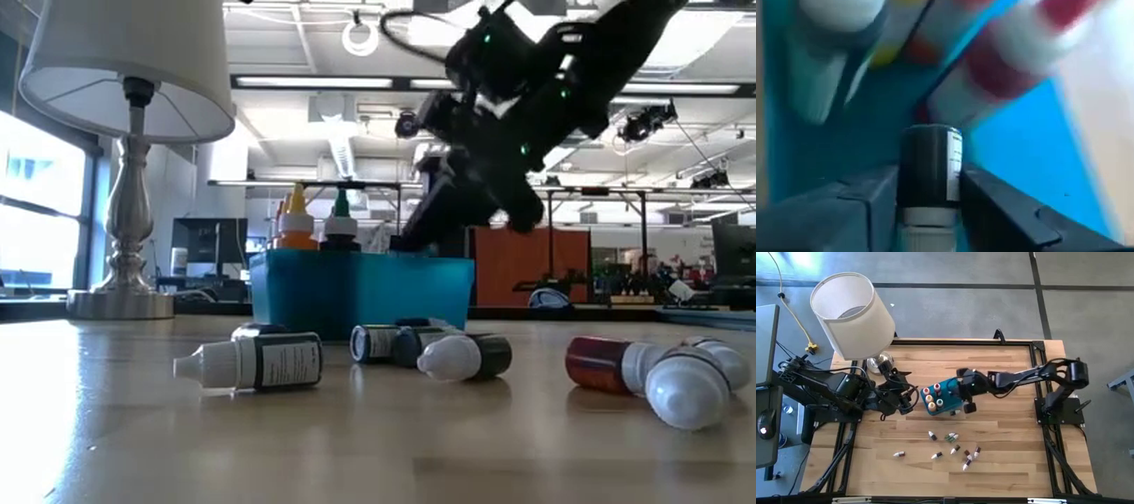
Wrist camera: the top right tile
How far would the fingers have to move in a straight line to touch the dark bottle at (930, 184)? 12 millimetres
